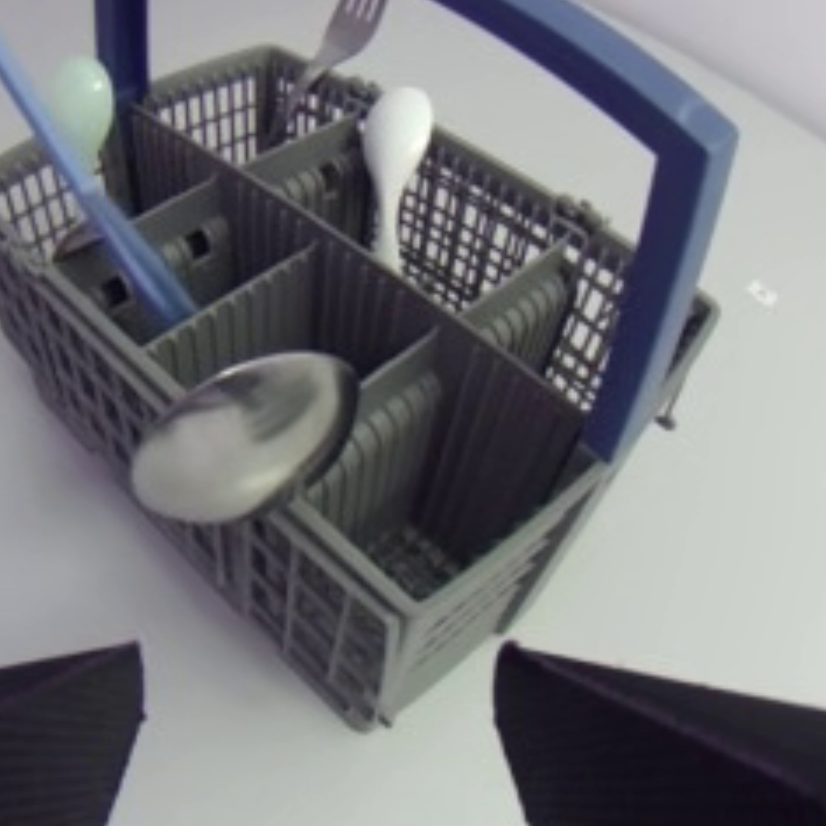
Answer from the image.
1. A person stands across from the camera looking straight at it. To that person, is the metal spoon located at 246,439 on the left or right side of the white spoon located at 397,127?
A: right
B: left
A: right
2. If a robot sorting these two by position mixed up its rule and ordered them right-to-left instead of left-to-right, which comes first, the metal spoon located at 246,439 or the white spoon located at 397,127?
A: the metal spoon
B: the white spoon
B: the white spoon
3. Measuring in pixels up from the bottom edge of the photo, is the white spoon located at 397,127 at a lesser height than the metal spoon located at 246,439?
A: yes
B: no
B: no
